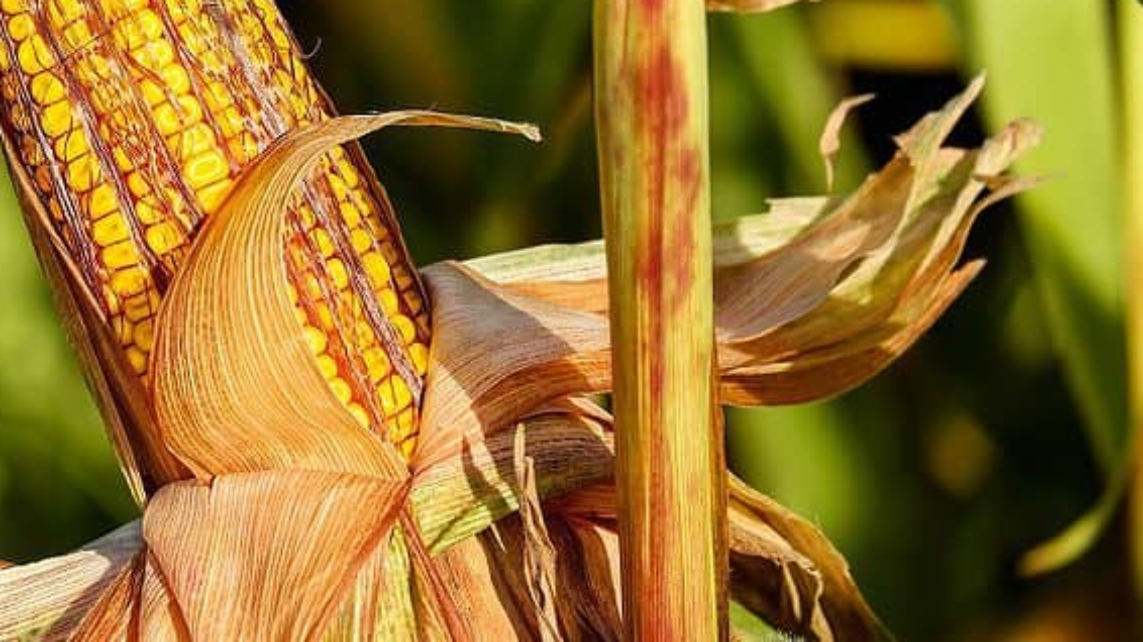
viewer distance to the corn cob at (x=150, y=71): 61 centimeters
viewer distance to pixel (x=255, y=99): 62 centimeters
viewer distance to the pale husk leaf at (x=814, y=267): 64 centimeters
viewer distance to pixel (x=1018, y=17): 94 centimeters
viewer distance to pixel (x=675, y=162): 54 centimeters
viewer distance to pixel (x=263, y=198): 59 centimeters
